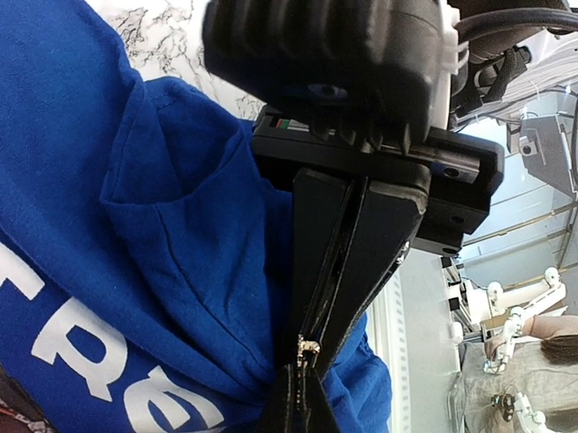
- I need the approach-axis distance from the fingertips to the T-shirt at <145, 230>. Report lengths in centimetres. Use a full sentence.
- In the pointing direction, the distance still to close between the jaws and the T-shirt at <145, 230> is 1.7 cm.
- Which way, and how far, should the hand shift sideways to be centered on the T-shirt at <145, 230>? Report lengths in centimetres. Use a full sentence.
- The lateral move that lines the hand up with the T-shirt at <145, 230> is 4.8 cm to the left.
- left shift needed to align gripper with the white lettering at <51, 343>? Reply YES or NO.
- YES
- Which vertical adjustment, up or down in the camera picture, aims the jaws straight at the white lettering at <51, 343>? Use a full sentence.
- In my own camera frame, to point at the white lettering at <51, 343> I have to go up.
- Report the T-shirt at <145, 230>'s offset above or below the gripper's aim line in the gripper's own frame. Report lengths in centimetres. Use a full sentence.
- The gripper-frame vertical offset from the gripper line to the T-shirt at <145, 230> comes out to 4.8 cm up.
